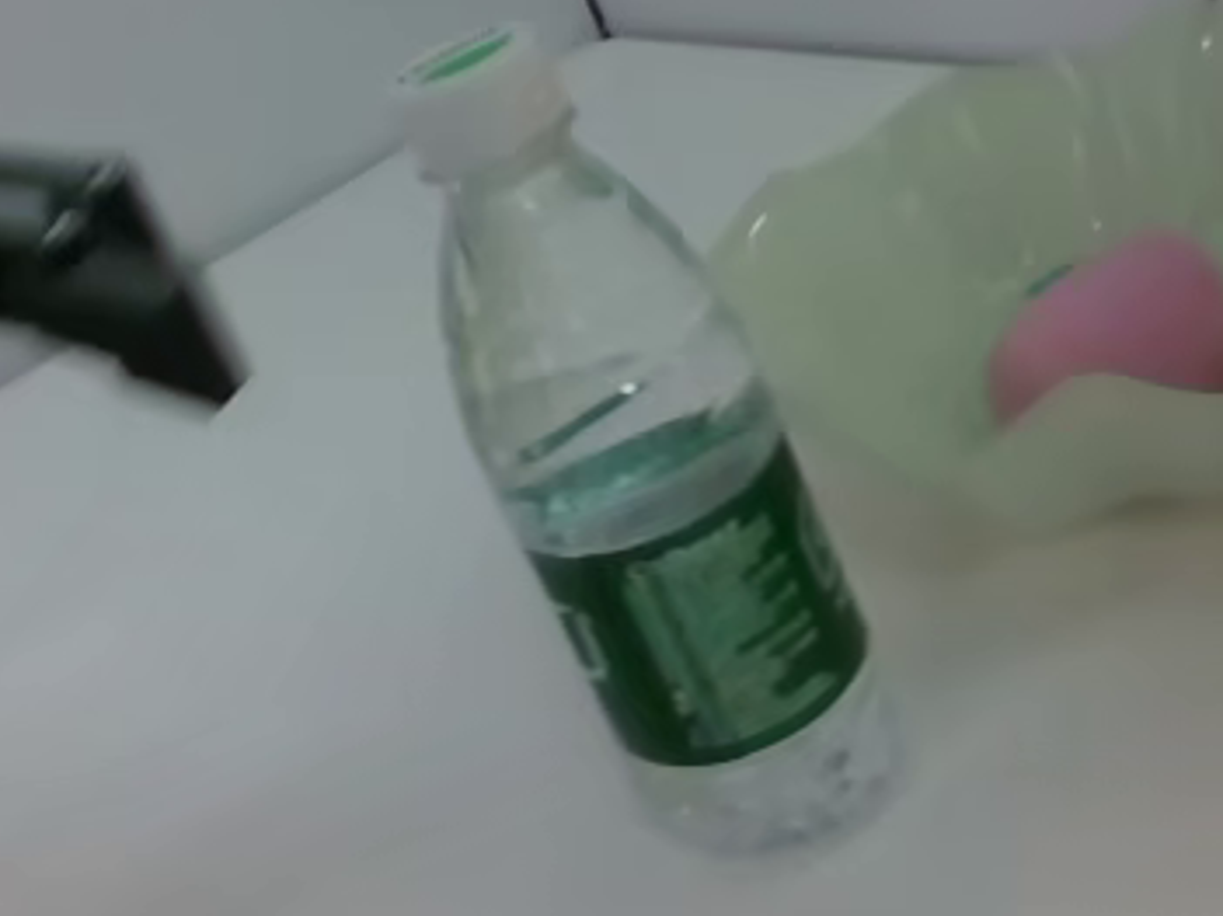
The real-world width of the bottle is close to 6 centimetres.
Of the bottle and the pink peach, the one sitting further away is the pink peach.
The depth at the green fruit plate is 59 centimetres.
A ruler laid along the bottle would read about 18 centimetres.
